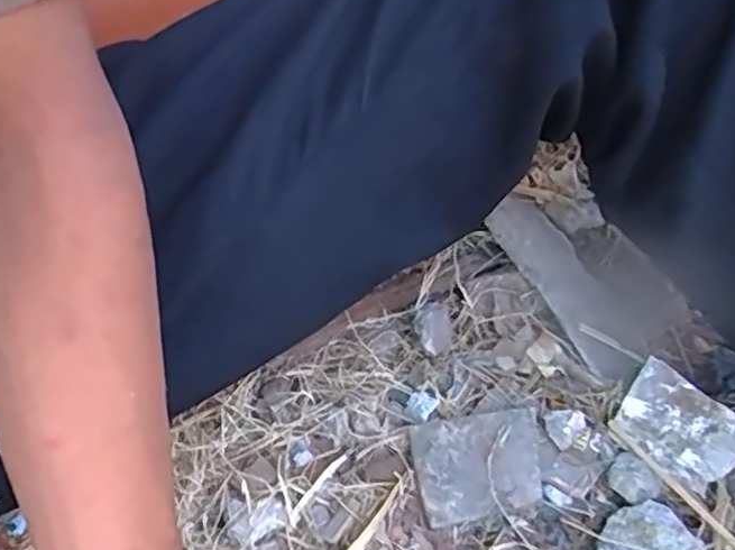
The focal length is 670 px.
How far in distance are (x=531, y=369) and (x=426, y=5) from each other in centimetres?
22.3

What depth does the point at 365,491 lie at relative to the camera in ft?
1.18

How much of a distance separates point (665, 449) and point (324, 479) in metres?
0.19

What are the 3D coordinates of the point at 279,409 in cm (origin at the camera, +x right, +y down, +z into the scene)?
(-5.0, 7.7, 38.1)

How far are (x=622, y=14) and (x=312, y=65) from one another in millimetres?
129

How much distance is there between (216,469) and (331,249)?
0.14 meters

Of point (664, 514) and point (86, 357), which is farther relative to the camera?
point (664, 514)

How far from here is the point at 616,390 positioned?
1.292 feet

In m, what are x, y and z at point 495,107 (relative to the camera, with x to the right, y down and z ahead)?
(0.055, -0.073, 0.299)

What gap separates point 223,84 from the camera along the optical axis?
287 millimetres

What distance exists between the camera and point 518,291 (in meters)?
0.44

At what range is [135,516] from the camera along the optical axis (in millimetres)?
233

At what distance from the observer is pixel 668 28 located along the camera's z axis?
290 millimetres

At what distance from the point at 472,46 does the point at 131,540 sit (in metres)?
0.24

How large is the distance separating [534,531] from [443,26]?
10.04 inches

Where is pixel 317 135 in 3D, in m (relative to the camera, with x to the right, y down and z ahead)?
(-0.022, -0.059, 0.288)

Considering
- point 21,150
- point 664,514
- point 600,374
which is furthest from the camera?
point 600,374

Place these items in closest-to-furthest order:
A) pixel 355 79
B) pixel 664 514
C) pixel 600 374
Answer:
pixel 355 79, pixel 664 514, pixel 600 374

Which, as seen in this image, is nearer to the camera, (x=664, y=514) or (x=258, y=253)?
(x=258, y=253)

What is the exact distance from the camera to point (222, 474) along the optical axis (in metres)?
0.35

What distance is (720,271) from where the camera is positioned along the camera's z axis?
0.32 m

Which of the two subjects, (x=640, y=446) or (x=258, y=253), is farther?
(x=640, y=446)

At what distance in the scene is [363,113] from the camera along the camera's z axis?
0.957 feet
